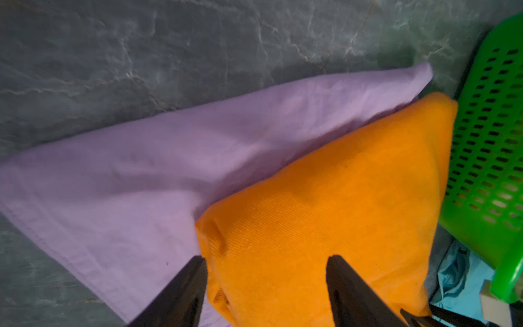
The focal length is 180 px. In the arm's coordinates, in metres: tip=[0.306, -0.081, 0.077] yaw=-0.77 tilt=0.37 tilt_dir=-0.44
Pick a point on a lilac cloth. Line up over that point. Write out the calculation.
Lilac cloth: pixel (108, 194)
Where the gripper would land: (250, 235)
Error right in the picture ≈ -0.078 m
Error up in the picture ≈ 0.025 m
Picture right, in the arm's axes = (cos(yaw), sin(yaw)) = (cos(-0.77), sin(-0.77)) = (0.718, -0.696)
Picture up, in the arm's axes = (-sin(yaw), cos(yaw)) = (0.696, 0.718)
Move = error right × picture right + error up × picture up = -0.078 × (0.718, -0.696) + 0.025 × (0.696, 0.718) = (-0.039, 0.072) m
Target = tip + move = (0.306, -0.081) + (-0.039, 0.072) = (0.267, -0.009) m
Length of the move = √((-0.039)² + 0.072²) = 0.082 m
Already lined up (within 0.02 m)? 0.082 ≥ 0.02, so no
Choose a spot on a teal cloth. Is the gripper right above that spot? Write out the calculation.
Teal cloth: pixel (464, 271)
Where the gripper would land: (250, 235)
Error right in the picture ≈ 0.373 m
Error up in the picture ≈ -0.191 m
Picture right, in the arm's axes = (cos(yaw), sin(yaw)) = (cos(-0.77), sin(-0.77)) = (0.718, -0.696)
Picture up, in the arm's axes = (-sin(yaw), cos(yaw)) = (0.696, 0.718)
Move = error right × picture right + error up × picture up = 0.373 × (0.718, -0.696) + (-0.191) × (0.696, 0.718) = (0.135, -0.397) m
Target = tip + move = (0.306, -0.081) + (0.135, -0.397) = (0.441, -0.478) m
Length of the move = √(0.135² + (-0.397)²) = 0.419 m
Lined up (within 0.02 m)? 0.419 ≥ 0.02, so no
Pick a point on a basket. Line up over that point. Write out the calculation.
Basket: pixel (471, 218)
Where the gripper would land: (250, 235)
Error right in the picture ≈ 0.214 m
Error up in the picture ≈ -0.029 m (measured in the arm's xy plane; from this camera angle, the point appears above the landing spot)
Picture right, in the arm's axes = (cos(yaw), sin(yaw)) = (cos(-0.77), sin(-0.77)) = (0.718, -0.696)
Picture up, in the arm's axes = (-sin(yaw), cos(yaw)) = (0.696, 0.718)
Move = error right × picture right + error up × picture up = 0.214 × (0.718, -0.696) + (-0.029) × (0.696, 0.718) = (0.133, -0.170) m
Target = tip + move = (0.306, -0.081) + (0.133, -0.170) = (0.439, -0.251) m
Length of the move = √(0.133² + (-0.170)²) = 0.216 m
Already lined up (within 0.02 m)? 0.216 ≥ 0.02, so no
